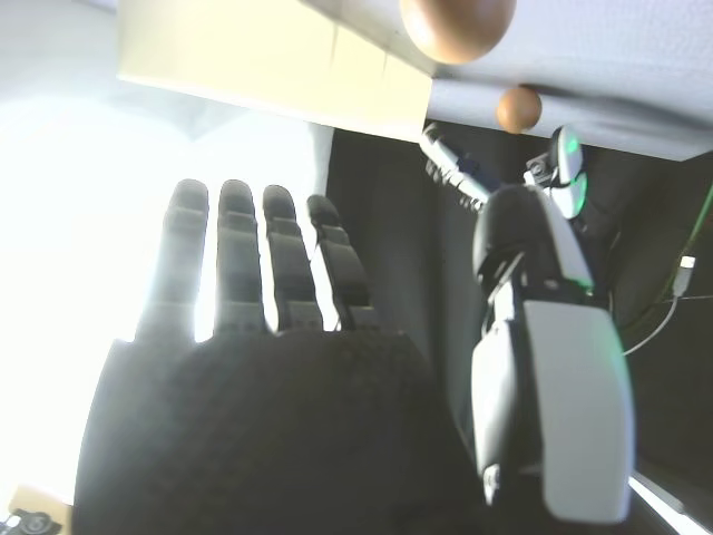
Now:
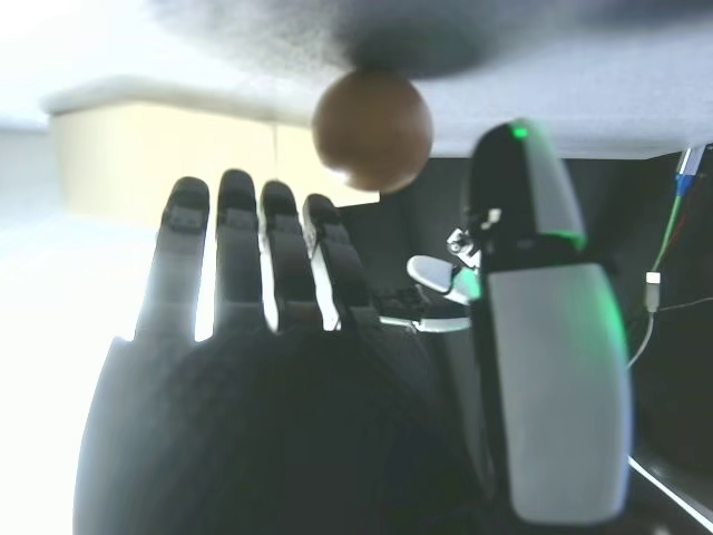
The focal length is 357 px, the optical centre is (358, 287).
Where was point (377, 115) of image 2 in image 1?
out of view
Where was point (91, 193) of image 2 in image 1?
[145, 46]
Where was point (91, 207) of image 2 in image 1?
[143, 61]
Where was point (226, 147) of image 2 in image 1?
[286, 29]
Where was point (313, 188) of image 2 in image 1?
[358, 100]
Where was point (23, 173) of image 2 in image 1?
[64, 40]
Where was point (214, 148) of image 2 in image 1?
[274, 26]
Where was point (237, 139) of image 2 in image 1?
[298, 24]
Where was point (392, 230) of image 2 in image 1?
[413, 189]
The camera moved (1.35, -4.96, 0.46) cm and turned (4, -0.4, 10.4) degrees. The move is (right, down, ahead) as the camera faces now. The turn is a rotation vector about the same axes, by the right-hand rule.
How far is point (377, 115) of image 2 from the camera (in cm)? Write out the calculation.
Match in image 1: out of view, so can't triangulate
Depth ~ 11.1 cm
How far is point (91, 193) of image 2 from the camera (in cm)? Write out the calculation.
Match in image 1: (145, 46)
Lens distortion: too large to triangulate
Depth ~ 21.6 cm
